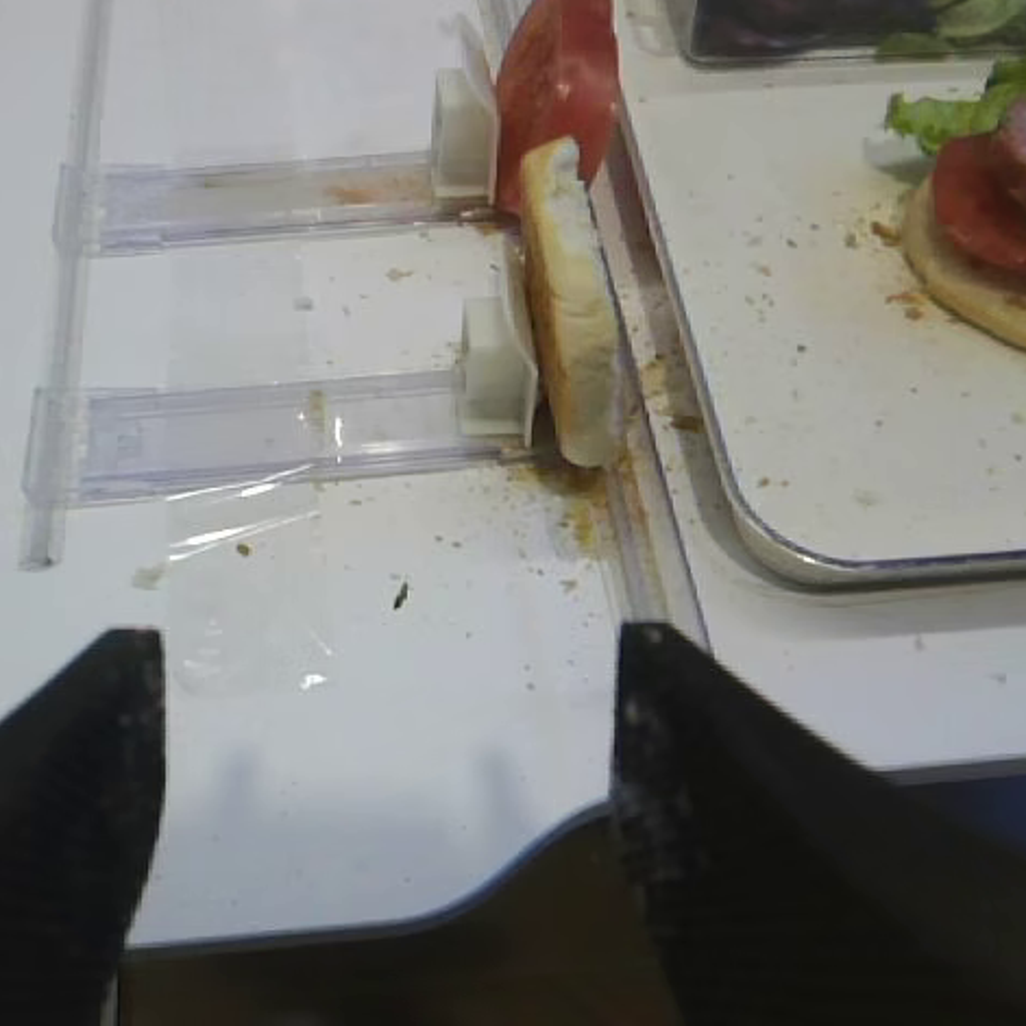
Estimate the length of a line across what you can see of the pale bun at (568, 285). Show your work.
True size ~ 10.0 cm
Edge pixels: (544, 144), (600, 466)
Size in pixels = sqrt((600 - 544)**2 + (466 - 144)**2) = 327 px
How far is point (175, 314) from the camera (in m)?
0.389
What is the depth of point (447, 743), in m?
0.299
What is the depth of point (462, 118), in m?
0.377
